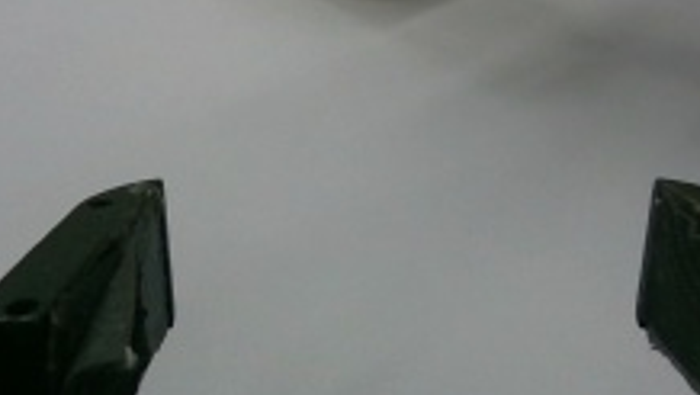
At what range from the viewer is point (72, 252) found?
0.258 feet

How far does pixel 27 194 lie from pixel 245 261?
0.084 m

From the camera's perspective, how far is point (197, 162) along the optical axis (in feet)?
0.898

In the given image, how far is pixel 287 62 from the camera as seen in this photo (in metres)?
0.330

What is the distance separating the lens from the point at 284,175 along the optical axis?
27.5 cm

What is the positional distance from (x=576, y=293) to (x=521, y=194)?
0.050m

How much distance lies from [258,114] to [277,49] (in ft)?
0.169

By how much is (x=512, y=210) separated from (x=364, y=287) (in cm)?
7.5

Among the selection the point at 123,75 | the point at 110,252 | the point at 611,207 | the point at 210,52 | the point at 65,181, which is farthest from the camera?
the point at 210,52

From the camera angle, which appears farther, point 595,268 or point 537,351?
point 595,268

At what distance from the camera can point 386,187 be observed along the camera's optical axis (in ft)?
0.909

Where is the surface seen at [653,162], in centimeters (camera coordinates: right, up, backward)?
(13.6, 1.6, -31.0)

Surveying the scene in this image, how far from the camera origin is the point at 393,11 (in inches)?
14.88

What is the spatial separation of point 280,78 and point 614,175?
0.508 feet

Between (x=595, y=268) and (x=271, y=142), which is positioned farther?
(x=271, y=142)

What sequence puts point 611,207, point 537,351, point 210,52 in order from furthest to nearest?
1. point 210,52
2. point 611,207
3. point 537,351

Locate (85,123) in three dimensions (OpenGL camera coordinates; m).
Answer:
(-0.107, 0.030, -0.281)

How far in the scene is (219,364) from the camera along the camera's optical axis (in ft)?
0.697

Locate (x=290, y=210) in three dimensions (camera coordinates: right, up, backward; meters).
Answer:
(-0.022, -0.005, -0.262)

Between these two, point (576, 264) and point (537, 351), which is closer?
point (537, 351)

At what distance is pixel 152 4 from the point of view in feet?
1.158

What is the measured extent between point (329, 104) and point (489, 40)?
10.9cm

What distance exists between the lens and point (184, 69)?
31.7 cm
